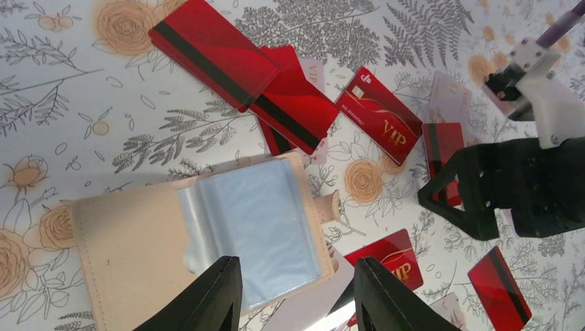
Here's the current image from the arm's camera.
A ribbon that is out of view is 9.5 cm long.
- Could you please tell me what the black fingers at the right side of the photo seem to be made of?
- Probably plastic or rubber
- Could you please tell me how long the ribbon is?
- The ribbon is 9.5 cm long.
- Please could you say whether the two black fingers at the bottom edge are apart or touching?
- The two fingers at the bottom edge are apart.
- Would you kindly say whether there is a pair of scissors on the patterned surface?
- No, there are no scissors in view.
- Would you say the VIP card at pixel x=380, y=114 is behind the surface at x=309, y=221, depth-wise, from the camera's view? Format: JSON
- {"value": true}
